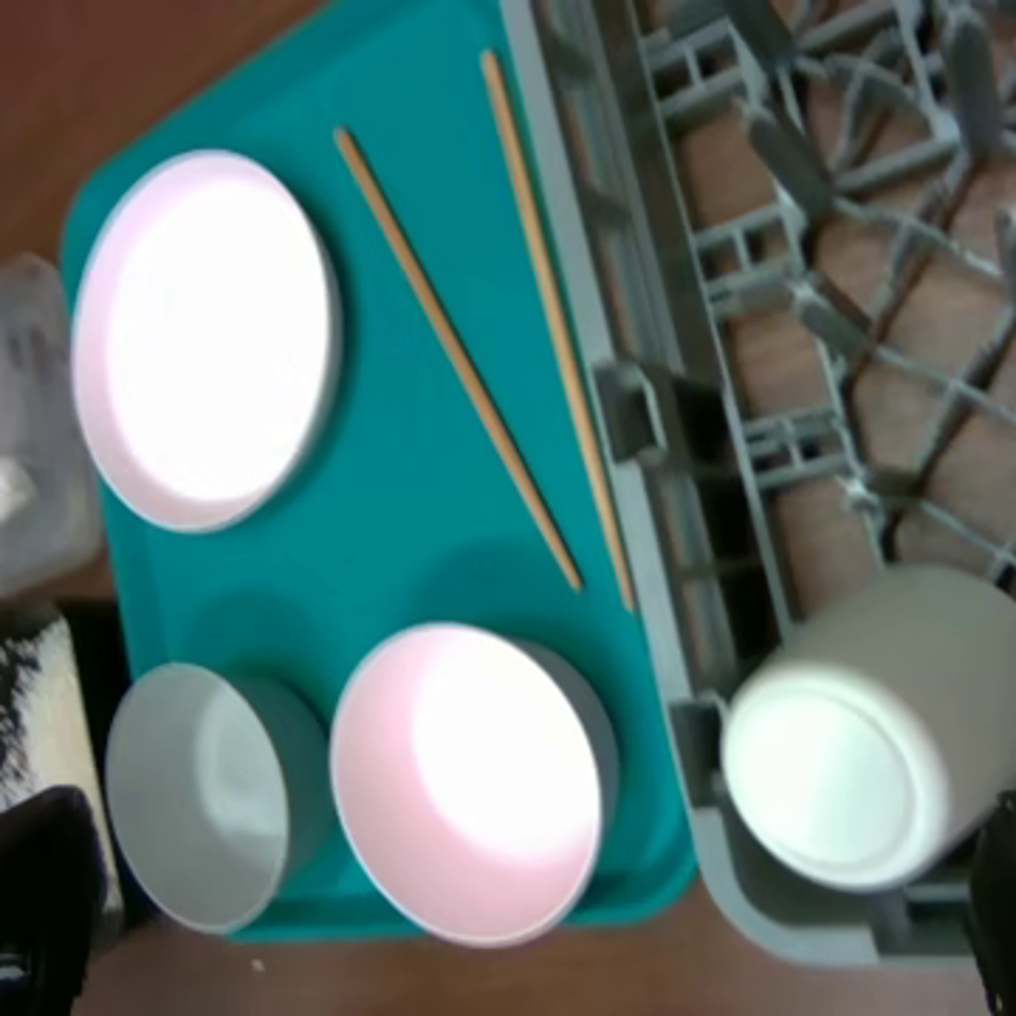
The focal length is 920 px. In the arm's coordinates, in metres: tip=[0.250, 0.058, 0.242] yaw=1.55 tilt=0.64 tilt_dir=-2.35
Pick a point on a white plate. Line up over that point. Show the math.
White plate: pixel (207, 320)
Going straight down, the gripper lands at: (816, 647)
Error right in the picture: about -0.327 m
Error up in the picture: about 0.125 m
Picture right, in the arm's axes = (cos(yaw), sin(yaw)) = (cos(1.55), sin(1.55)) = (0.021, 1.000)
Picture up, in the arm's axes = (-sin(yaw), cos(yaw)) = (-1.000, 0.021)
Move = error right * picture right + error up * picture up = -0.327 * (0.021, 1.000) + 0.125 * (-1.000, 0.021) = (-0.132, -0.324) m
Goal = tip + move = (0.250, 0.058) + (-0.132, -0.324) = (0.118, -0.266) m
Distance to move = sqrt((-0.132)^2 + (-0.324)^2) = 0.350 m
Lined up already (within 0.02 m)? 0.350 >= 0.02, so no
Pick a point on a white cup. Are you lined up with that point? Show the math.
White cup: pixel (896, 718)
Going straight down, the gripper lands at: (816, 647)
Error right in the picture: about 0.019 m
Error up in the picture: about -0.014 m
Picture right, in the arm's axes = (cos(yaw), sin(yaw)) = (cos(1.55), sin(1.55)) = (0.021, 1.000)
Picture up, in the arm's axes = (-sin(yaw), cos(yaw)) = (-1.000, 0.021)
Move = error right * picture right + error up * picture up = 0.019 * (0.021, 1.000) + (-0.014) * (-1.000, 0.021) = (0.014, 0.019) m
Goal = tip + move = (0.250, 0.058) + (0.014, 0.019) = (0.264, 0.077) m
Distance to move = sqrt(0.014^2 + 0.019^2) = 0.024 m
Lined up (within 0.02 m)? 0.024 >= 0.02, so no
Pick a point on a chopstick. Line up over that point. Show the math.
Chopstick: pixel (345, 139)
Going straight down, the gripper lands at: (816, 647)
Error right in the picture: about -0.237 m
Error up in the picture: about 0.202 m
Picture right, in the arm's axes = (cos(yaw), sin(yaw)) = (cos(1.55), sin(1.55)) = (0.021, 1.000)
Picture up, in the arm's axes = (-sin(yaw), cos(yaw)) = (-1.000, 0.021)
Move = error right * picture right + error up * picture up = -0.237 * (0.021, 1.000) + 0.202 * (-1.000, 0.021) = (-0.207, -0.233) m
Goal = tip + move = (0.250, 0.058) + (-0.207, -0.233) = (0.043, -0.175) m
Distance to move = sqrt((-0.207)^2 + (-0.233)^2) = 0.312 m
Lined up already (within 0.02 m)? 0.312 >= 0.02, so no
